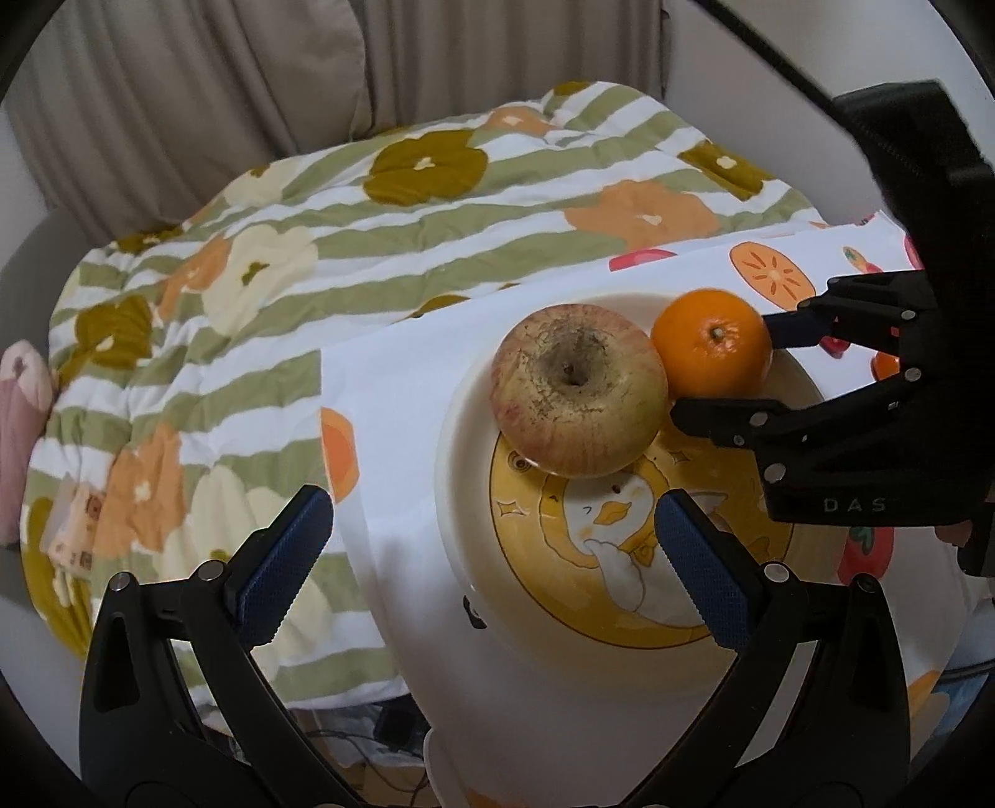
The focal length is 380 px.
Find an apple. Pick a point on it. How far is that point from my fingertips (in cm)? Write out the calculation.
Where the fingertips would meet: pixel (493, 480), depth ≈ 13.1 cm
Apple: pixel (578, 380), depth ≈ 13.2 cm
Ahead = object depth - fingertip depth = 13.2 - 13.1 = 0.1 cm
Right of the fingertips ≈ 3.0 cm
Down from the fingertips ≈ -3.5 cm
Total distance = √(ahead² + right² + down²) = √(0.1² + 3.0² + (-3.5)²) = 4.6 cm
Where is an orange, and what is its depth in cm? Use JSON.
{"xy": [709, 337], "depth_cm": 14.1}
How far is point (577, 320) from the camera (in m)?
0.14
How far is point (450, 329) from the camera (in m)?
0.25
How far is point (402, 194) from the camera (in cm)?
66.6
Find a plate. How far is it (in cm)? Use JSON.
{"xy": [561, 565], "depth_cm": 14.8}
